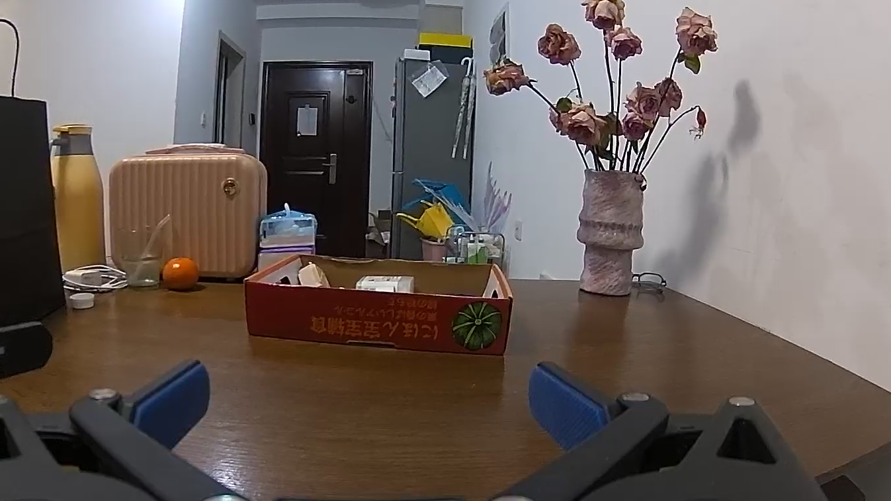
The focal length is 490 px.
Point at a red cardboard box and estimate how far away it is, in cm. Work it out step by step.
Location: (459, 308)
Edge pixels: (245, 297), (511, 311)
Size in pixels = sqrt((511 - 245)^2 + (311 - 297)^2) = 266 px
Actual size: about 32.4 cm
Depth = focal length * actual size / size in pixels = 490 * 32.4 / 266 = 59.7 cm
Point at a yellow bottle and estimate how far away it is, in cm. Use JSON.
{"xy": [77, 176], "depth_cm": 86.5}
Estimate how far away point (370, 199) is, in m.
5.152
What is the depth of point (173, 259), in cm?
82.2
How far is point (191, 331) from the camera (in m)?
0.613
